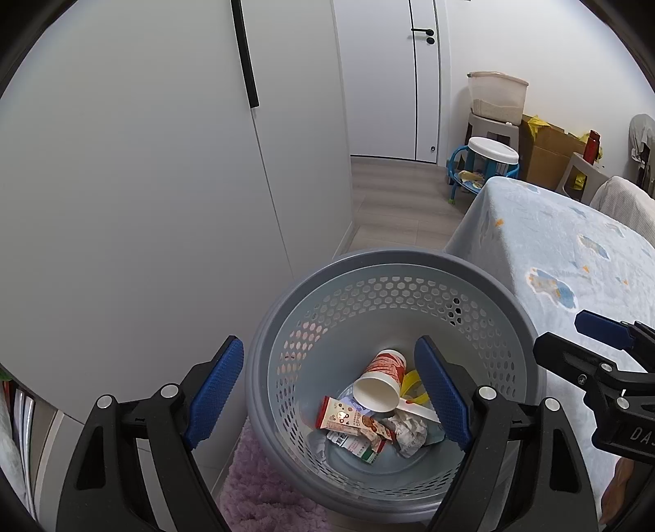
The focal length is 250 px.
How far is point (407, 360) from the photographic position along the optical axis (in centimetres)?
38.2

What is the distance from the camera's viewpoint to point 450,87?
113.4 cm

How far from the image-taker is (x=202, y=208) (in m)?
0.32

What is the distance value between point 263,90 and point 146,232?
32.9 centimetres

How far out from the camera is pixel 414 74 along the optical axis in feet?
3.83

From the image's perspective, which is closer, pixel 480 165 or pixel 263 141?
pixel 263 141

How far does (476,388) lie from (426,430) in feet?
1.03

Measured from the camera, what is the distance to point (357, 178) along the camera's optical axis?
59.52 inches

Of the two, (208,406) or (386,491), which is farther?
(386,491)

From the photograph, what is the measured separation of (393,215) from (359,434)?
1.06 m

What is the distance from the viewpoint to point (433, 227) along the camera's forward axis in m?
1.10

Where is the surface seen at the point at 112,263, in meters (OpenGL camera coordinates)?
(-0.241, 0.018, -0.204)

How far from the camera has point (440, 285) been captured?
276 mm

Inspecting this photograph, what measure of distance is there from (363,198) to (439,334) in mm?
1135

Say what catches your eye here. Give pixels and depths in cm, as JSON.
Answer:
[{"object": "grey perforated wastebasket", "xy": [409, 262], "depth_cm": 27.7}, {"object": "paper cup", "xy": [378, 384], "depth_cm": 32.0}]

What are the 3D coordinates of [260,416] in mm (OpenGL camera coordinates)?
(-49, -99, -158)

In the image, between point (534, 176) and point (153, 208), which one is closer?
point (153, 208)

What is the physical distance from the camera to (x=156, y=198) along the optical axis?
24.4 cm
